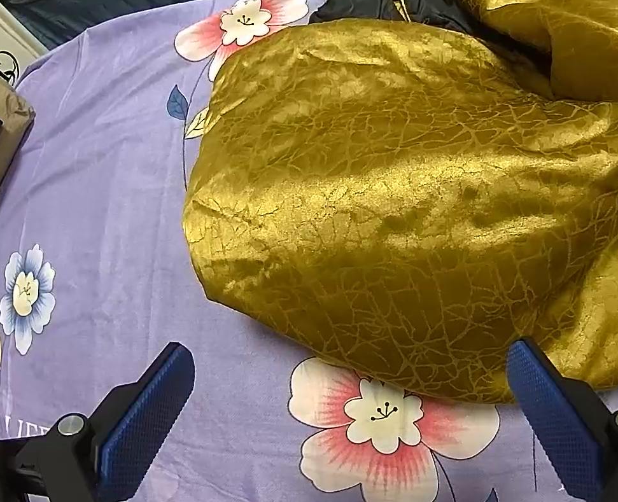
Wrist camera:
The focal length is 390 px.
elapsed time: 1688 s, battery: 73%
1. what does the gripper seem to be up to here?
handling a shiny piece of fabric
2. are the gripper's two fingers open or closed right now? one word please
open
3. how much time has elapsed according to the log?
1688 s
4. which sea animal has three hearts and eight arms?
an octopus
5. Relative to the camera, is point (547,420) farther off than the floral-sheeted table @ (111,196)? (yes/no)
no
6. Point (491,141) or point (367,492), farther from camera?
point (367,492)
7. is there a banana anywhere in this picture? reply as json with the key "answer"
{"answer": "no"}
